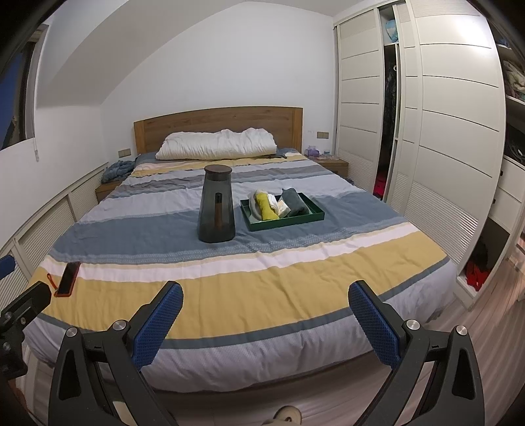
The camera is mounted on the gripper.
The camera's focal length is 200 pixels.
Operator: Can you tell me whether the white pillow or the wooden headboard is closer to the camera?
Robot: the white pillow
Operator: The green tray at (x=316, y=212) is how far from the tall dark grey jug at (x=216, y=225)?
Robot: 38.6 cm
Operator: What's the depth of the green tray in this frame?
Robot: 76.1 cm
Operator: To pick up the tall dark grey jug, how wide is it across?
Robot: 10.0 cm
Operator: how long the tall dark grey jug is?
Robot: 23.8 cm
